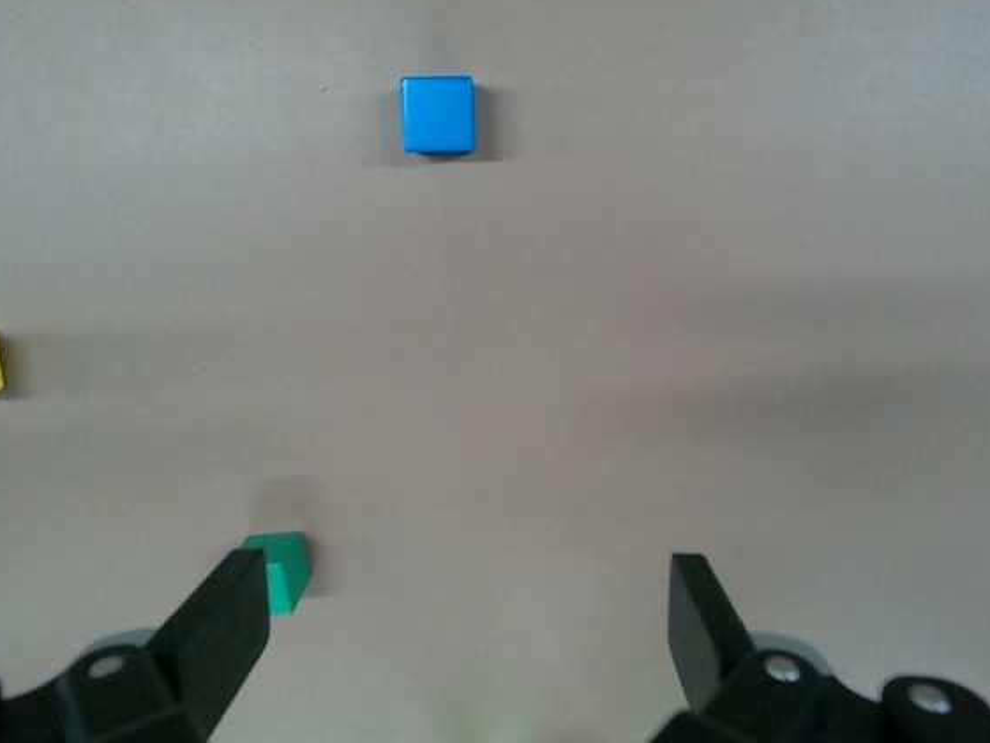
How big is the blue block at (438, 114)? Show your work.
Physical size ≈ 5.1 cm
Opposite edges: (438, 76), (438, 154)
Size in the image = 154 − 76 = 78 px
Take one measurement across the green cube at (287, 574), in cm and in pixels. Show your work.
Physical size ≈ 5.9 cm
Opposite edges: (270, 535), (298, 600)
Size in the image = √((298 − 270)² + (600 − 535)²) = 71 px
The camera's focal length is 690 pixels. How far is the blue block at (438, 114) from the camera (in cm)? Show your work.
Depth = focal length × physical size ÷ size in the image = 690 × 5.1 ÷ 78 = 45.1 cm
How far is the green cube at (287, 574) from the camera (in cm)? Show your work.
Depth = focal length × physical size ÷ size in the image = 690 × 5.9 ÷ 71 = 57.3 cm
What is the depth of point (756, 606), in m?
0.611
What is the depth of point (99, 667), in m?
0.109
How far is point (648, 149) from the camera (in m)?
0.519
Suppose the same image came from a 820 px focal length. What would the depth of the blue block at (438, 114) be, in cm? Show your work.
Depth = focal length × physical size ÷ size in the image = 820 × 5.1 ÷ 78 = 53.6 cm
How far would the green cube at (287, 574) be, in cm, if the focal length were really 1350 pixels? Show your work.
Depth = focal length × physical size ÷ size in the image = 1350 × 5.9 ÷ 71 = 112.2 cm
